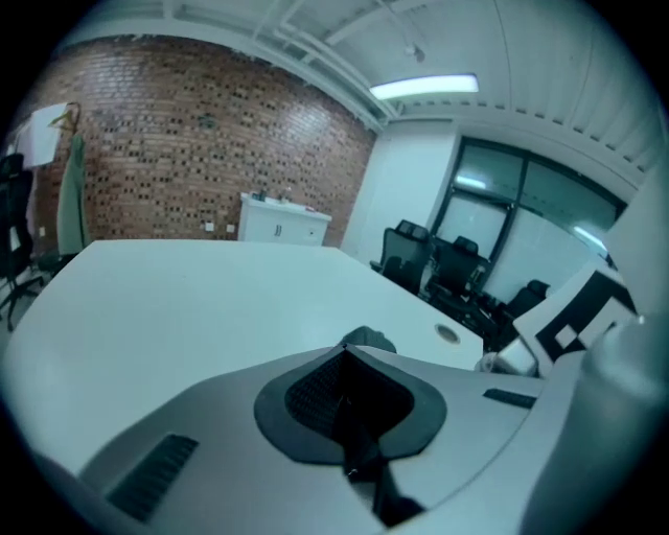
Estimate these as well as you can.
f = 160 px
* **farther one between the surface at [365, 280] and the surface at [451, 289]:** surface at [451, 289]
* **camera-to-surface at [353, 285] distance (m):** 0.40
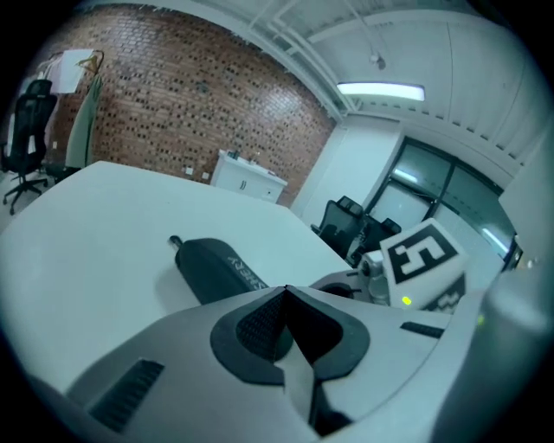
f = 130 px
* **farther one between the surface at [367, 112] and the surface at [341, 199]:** surface at [367, 112]
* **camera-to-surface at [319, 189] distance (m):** 2.46
